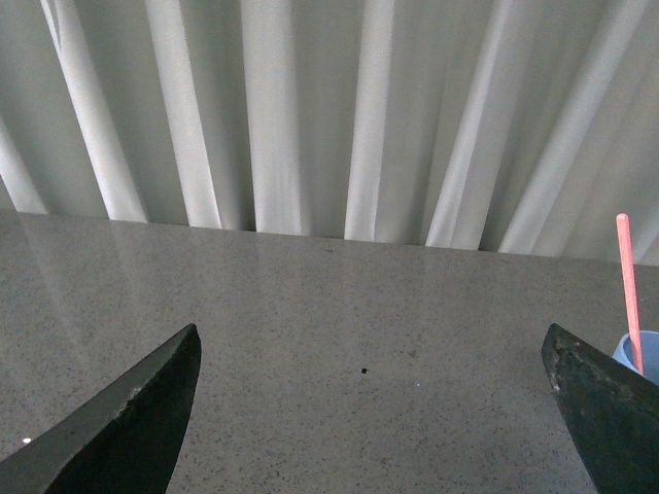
- What left-right shift would put the TCP in line with the pinkish-orange chopstick at pixel (621, 220) in millimetres?
- 196 millimeters right.
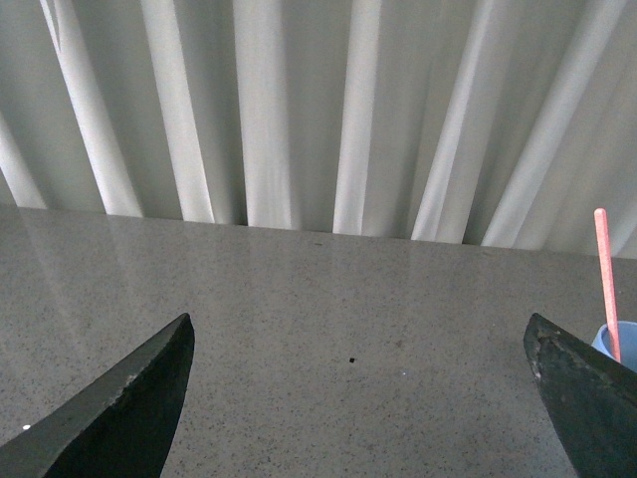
- What left-right shift would put the TCP in line with the blue cup at pixel (627, 328) in millimetres?
- 279 millimeters right.
